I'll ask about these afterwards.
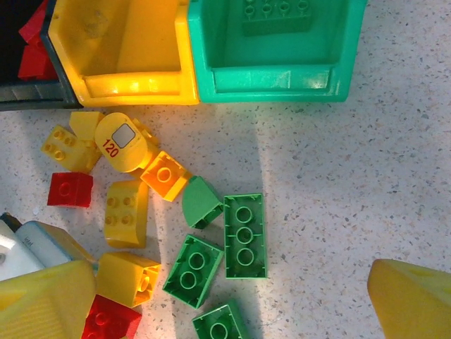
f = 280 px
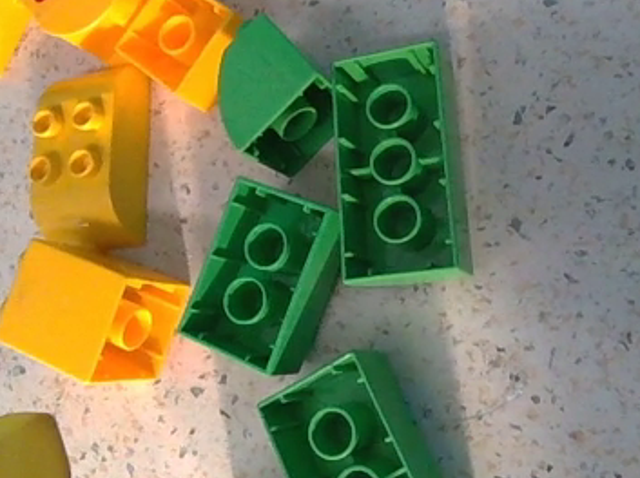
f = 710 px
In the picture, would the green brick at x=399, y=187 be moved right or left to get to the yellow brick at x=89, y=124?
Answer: left
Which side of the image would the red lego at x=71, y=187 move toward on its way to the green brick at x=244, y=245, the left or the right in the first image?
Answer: right
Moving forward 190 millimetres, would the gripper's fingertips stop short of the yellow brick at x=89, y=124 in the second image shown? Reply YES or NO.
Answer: NO
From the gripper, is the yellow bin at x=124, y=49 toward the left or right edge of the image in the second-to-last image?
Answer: left
